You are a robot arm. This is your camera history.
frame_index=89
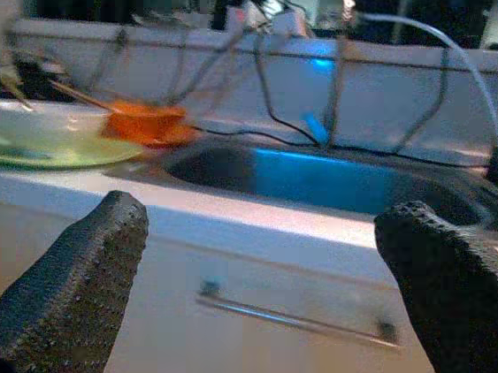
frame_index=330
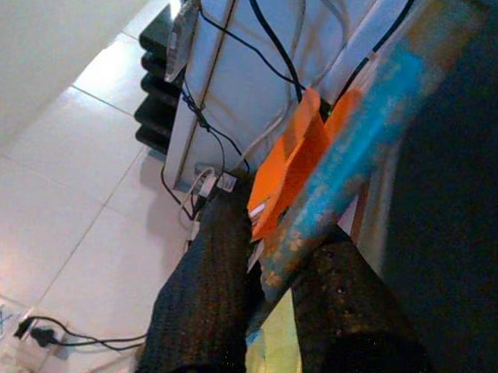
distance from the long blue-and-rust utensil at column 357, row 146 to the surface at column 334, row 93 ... 46.7 cm
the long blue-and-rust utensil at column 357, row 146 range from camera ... 6.3 cm
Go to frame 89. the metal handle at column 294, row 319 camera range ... 34.4 cm
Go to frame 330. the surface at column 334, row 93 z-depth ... 50.2 cm
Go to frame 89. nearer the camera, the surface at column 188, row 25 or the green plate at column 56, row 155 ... the green plate at column 56, row 155
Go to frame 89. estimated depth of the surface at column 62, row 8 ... 92.4 cm
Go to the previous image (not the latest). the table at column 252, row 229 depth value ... 33.5 cm
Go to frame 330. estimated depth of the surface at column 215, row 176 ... 74.4 cm
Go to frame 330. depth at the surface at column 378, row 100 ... 6.2 cm
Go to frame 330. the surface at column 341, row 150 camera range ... 6.5 cm
